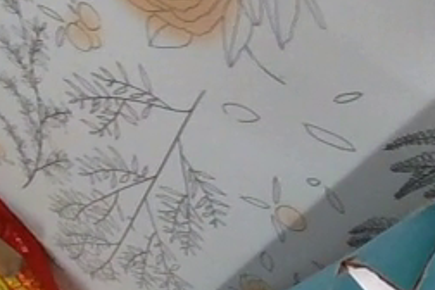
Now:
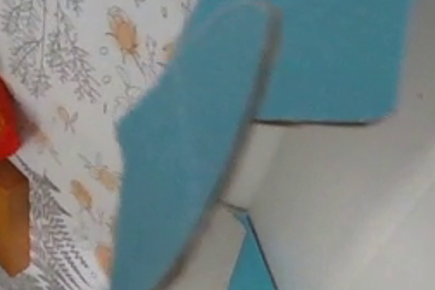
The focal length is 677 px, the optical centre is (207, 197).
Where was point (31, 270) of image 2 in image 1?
out of view
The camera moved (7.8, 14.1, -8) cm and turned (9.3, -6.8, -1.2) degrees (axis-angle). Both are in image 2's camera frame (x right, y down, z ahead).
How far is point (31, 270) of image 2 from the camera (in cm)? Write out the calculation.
Same point in image 1: out of view, so can't triangulate
Estimated depth ≈ 54.5 cm
